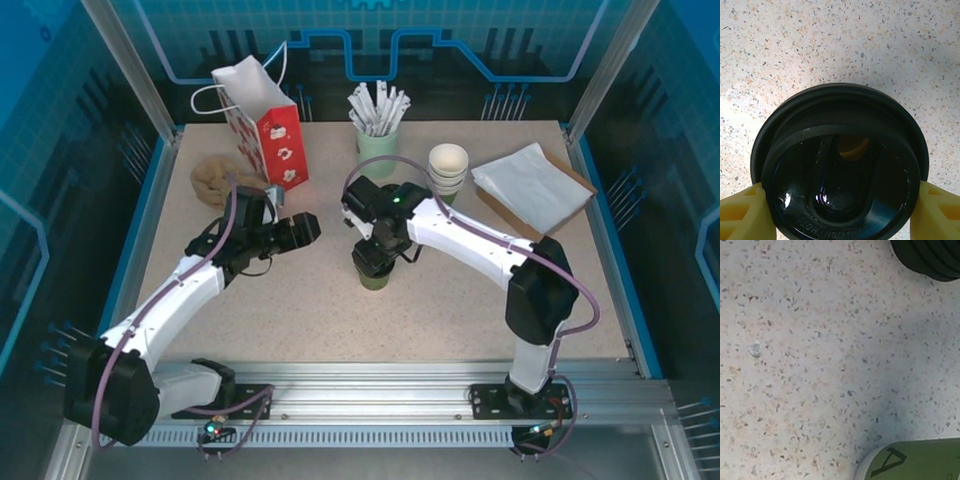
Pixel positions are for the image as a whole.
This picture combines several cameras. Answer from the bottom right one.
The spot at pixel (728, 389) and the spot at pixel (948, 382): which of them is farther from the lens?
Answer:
The spot at pixel (948, 382) is the farther one.
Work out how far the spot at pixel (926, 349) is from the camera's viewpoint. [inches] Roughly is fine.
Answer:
Somewhere near 13 inches.
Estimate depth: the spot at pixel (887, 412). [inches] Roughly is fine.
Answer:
About 12 inches from the camera.
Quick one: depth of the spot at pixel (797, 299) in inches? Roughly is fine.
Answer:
The spot at pixel (797, 299) sits about 11 inches away.
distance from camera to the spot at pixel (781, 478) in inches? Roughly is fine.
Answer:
10 inches from the camera.
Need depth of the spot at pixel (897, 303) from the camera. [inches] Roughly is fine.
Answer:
13 inches from the camera.
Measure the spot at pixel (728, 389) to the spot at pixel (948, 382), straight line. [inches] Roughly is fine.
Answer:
I get 7 inches.
